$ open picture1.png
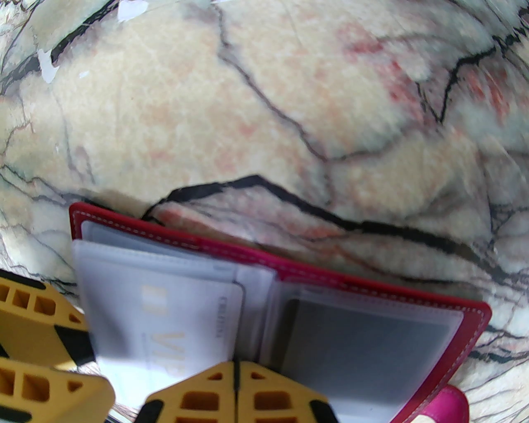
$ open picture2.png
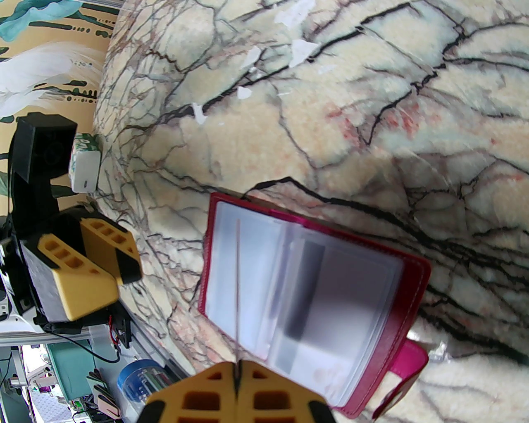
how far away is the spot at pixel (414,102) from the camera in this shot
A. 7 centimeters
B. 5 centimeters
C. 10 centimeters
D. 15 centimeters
C.
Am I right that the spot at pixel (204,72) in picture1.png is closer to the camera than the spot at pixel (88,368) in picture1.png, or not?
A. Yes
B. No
A.
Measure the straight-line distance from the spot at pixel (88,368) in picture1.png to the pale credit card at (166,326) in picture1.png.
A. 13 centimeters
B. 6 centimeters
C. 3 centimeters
A.
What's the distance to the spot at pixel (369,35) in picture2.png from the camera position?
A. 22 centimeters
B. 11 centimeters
B.
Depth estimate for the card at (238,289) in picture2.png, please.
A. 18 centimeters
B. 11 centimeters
A.
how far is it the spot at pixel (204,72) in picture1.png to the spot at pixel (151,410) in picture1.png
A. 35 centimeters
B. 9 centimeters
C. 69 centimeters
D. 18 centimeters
B.
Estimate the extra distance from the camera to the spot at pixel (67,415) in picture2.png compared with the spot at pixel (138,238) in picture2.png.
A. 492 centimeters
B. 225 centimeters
B.
